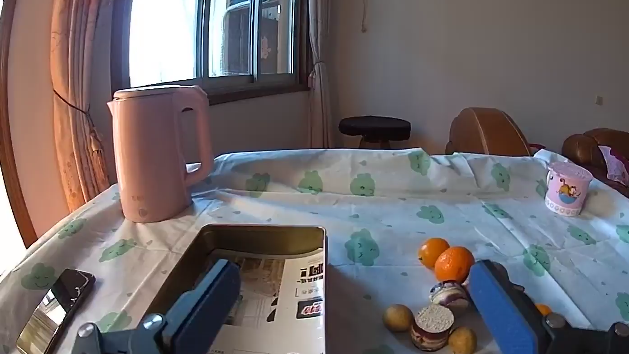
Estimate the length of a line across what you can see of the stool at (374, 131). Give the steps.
True span: about 57.6 cm
Endpoints: (339, 130), (410, 133)
Span in pixels = sqrt((410 - 339)^2 + (133 - 130)^2) = 71 px
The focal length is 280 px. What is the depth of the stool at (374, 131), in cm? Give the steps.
Depth = focal length * true span / span in pixels = 280 * 57.6 / 71 = 227.2 cm
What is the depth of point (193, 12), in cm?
112.7
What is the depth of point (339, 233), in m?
0.37
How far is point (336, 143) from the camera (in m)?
2.66
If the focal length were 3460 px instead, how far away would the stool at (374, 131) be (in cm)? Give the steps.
Depth = focal length * true span / span in pixels = 3460 * 57.6 / 71 = 2807.0 cm
